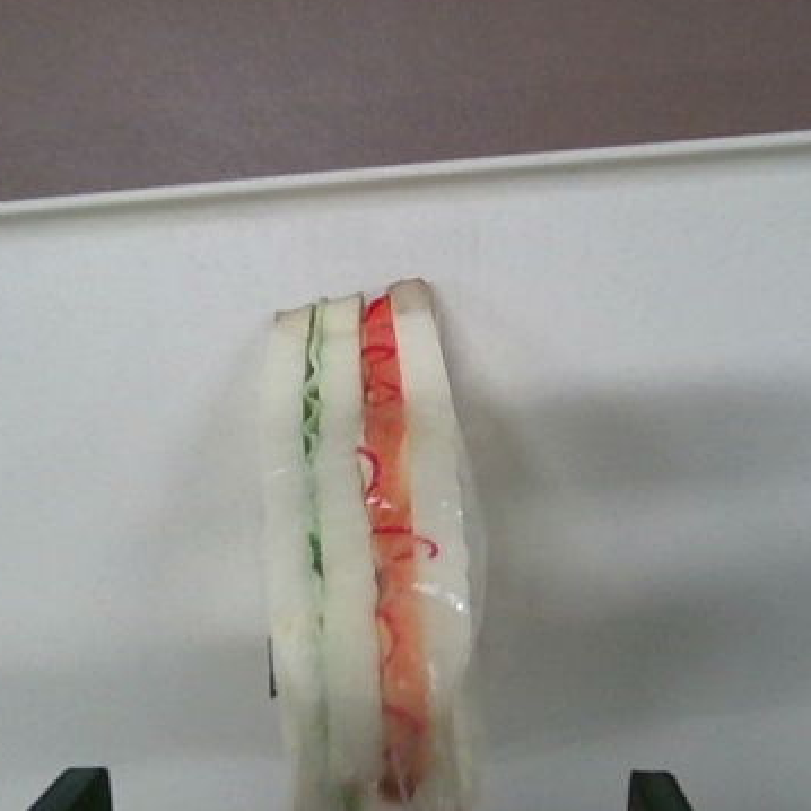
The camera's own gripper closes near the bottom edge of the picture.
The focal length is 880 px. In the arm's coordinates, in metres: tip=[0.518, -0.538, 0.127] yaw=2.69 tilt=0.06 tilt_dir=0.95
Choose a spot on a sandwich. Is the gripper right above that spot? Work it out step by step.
Sandwich: at (369, 570)
Spot straight below the gripper: (385, 723)
Error right in the picture ≈ -0.005 m
Error up in the picture ≈ 0.026 m
Picture right, in the arm's axes = (cos(yaw), sin(yaw)) = (cos(2.69), sin(2.69)) = (-0.900, 0.436)
Picture up, in the arm's axes = (-sin(yaw), cos(yaw)) = (-0.436, -0.900)
Move = error right * picture right + error up * picture up = -0.005 * (-0.900, 0.436) + 0.026 * (-0.436, -0.900) = (-0.007, -0.026) m
Target = tip + move = (0.518, -0.538) + (-0.007, -0.026) = (0.511, -0.564) m
Distance to move = sqrt((-0.007)^2 + (-0.026)^2) = 0.027 m
Lined up (within 0.02 m)? 0.027 >= 0.02, so no
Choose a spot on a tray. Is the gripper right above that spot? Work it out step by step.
Tray: at (773, 400)
Spot straight below the gripper: (385, 723)
Error right in the picture ≈ 0.112 m
Error up in the picture ≈ 0.057 m
Picture right, in the arm's axes = (cos(yaw), sin(yaw)) = (cos(2.69), sin(2.69)) = (-0.900, 0.436)
Picture up, in the arm's axes = (-sin(yaw), cos(yaw)) = (-0.436, -0.900)
Move = error right * picture right + error up * picture up = 0.112 * (-0.900, 0.436) + 0.057 * (-0.436, -0.900) = (-0.126, -0.002) m
Target = tip + move = (0.518, -0.538) + (-0.126, -0.002) = (0.392, -0.540) m
Distance to move = sqrt((-0.126)^2 + (-0.002)^2) = 0.126 m
Lined up (within 0.02 m)? 0.126 >= 0.02, so no
